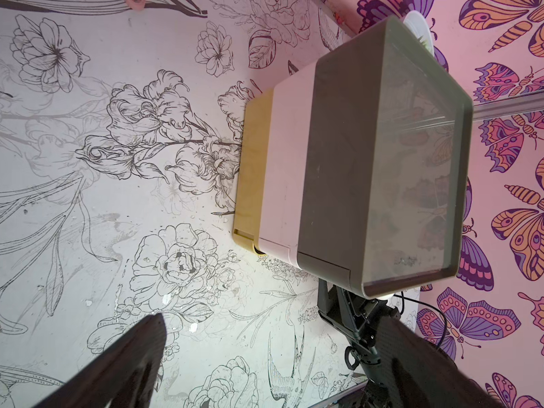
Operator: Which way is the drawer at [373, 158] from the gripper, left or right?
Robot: Should be right.
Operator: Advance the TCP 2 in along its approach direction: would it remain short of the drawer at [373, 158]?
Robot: yes
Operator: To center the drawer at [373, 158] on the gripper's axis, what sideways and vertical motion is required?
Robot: It's 2.9 in right and 1.5 in up in the gripper's frame.
